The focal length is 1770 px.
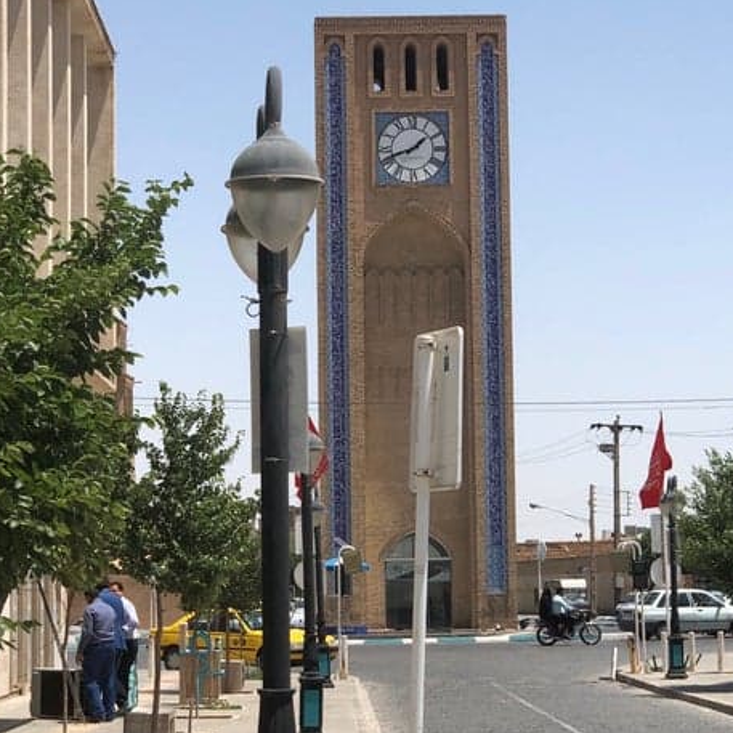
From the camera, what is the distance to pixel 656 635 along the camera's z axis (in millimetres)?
55298

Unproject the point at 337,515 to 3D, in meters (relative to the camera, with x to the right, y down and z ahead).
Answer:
(-1.09, 5.61, 66.43)

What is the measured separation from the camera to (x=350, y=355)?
6684 centimetres

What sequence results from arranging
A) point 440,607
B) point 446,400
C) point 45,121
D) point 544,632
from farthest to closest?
point 440,607, point 544,632, point 45,121, point 446,400

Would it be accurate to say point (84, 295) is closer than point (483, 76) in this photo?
Yes

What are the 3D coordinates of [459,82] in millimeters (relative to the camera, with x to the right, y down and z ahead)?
(3609, -11007, 68734)

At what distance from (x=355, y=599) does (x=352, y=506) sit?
11.4 feet

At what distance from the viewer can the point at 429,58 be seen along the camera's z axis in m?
69.2

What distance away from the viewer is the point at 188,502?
18467 mm

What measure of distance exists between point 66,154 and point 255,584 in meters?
9.67

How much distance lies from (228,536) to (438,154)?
168 ft

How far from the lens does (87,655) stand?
2257 cm

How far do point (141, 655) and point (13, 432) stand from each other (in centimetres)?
3896

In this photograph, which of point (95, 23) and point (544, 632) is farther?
point (544, 632)

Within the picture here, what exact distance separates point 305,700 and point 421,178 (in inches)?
1961

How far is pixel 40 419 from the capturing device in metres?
7.68

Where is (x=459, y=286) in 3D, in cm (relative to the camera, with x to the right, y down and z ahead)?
(359, -309, 6822)

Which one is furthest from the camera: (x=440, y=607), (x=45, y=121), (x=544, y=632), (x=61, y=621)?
(x=440, y=607)

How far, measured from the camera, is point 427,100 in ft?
225

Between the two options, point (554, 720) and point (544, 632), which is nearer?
point (554, 720)

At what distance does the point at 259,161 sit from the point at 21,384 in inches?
74.9

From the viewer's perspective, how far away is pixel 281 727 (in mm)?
8148

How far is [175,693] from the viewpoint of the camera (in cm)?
3237
